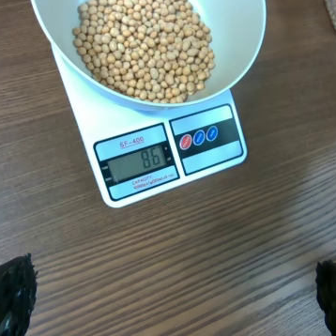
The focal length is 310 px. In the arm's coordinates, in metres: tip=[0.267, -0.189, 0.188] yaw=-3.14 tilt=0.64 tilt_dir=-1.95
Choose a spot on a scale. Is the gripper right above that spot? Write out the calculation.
Scale: pixel (164, 162)
Going straight down, the gripper lands at: (126, 229)
Error right in the picture ≈ 0.032 m
Error up in the picture ≈ 0.063 m
Picture right, in the arm's axes = (cos(yaw), sin(yaw)) = (cos(-3.14), sin(-3.14)) = (-1.000, -0.002)
Picture up, in the arm's axes = (-sin(yaw), cos(yaw)) = (0.002, -1.000)
Move = error right * picture right + error up * picture up = 0.032 * (-1.000, -0.002) + 0.063 * (0.002, -1.000) = (-0.032, -0.063) m
Target = tip + move = (0.267, -0.189) + (-0.032, -0.063) = (0.235, -0.252) m
Length of the move = sqrt((-0.032)^2 + (-0.063)^2) = 0.071 m
Lined up (within 0.02 m)? 0.071 >= 0.02, so no
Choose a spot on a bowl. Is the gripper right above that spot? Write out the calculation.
Bowl: pixel (247, 57)
Going straight down, the gripper lands at: (126, 229)
Error right in the picture ≈ 0.078 m
Error up in the picture ≈ 0.135 m
Picture right, in the arm's axes = (cos(yaw), sin(yaw)) = (cos(-3.14), sin(-3.14)) = (-1.000, -0.002)
Picture up, in the arm's axes = (-sin(yaw), cos(yaw)) = (0.002, -1.000)
Move = error right * picture right + error up * picture up = 0.078 * (-1.000, -0.002) + 0.135 * (0.002, -1.000) = (-0.078, -0.135) m
Target = tip + move = (0.267, -0.189) + (-0.078, -0.135) = (0.189, -0.324) m
Length of the move = sqrt((-0.078)^2 + (-0.135)^2) = 0.156 m
Lined up (within 0.02 m)? 0.156 >= 0.02, so no
